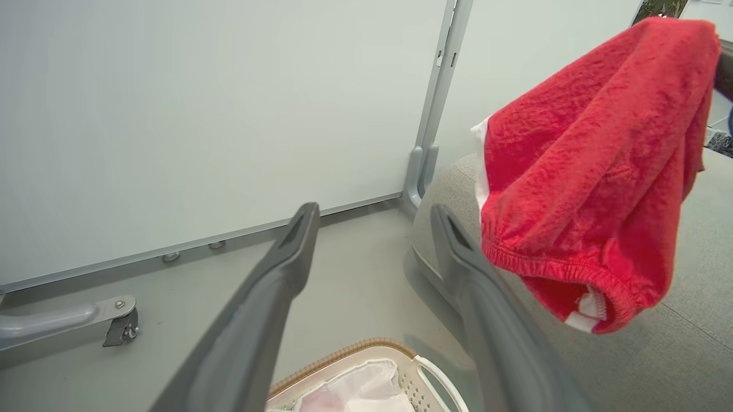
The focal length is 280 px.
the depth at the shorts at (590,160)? approx. 20.2 centimetres
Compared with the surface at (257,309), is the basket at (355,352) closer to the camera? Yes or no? no
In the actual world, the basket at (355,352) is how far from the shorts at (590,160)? approx. 37.4 centimetres
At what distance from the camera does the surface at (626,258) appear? approx. 19.9 centimetres
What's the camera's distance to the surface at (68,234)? approx. 48.6 centimetres
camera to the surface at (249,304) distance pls approx. 6.6 centimetres
